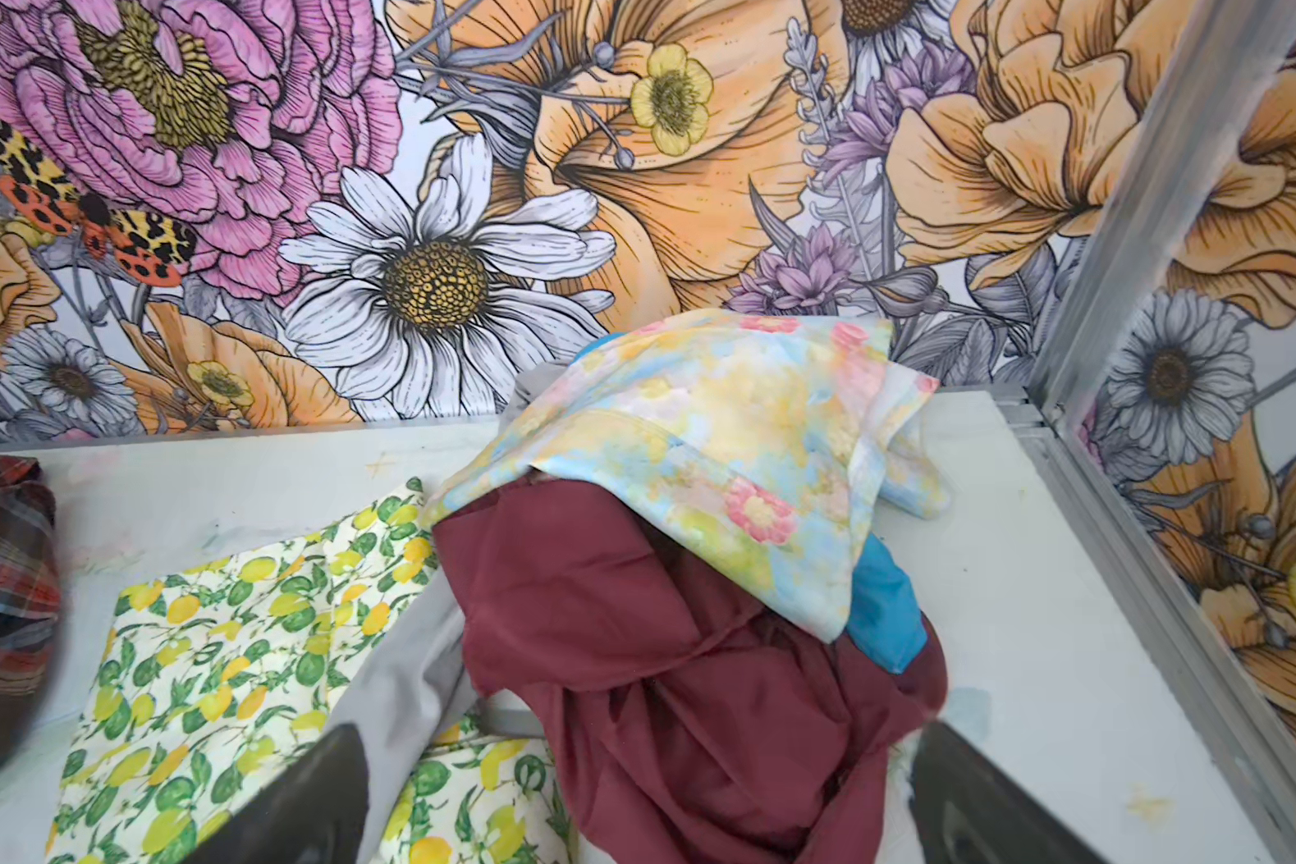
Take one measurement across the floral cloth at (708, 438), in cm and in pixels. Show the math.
True size ~ 31.9 cm
Edge pixels: (544, 392), (945, 506)
Size in pixels = sqrt((945 - 544)**2 + (506 - 392)**2) = 417 px
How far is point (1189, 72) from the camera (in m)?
0.356
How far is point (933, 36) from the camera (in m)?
0.362
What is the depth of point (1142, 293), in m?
0.428
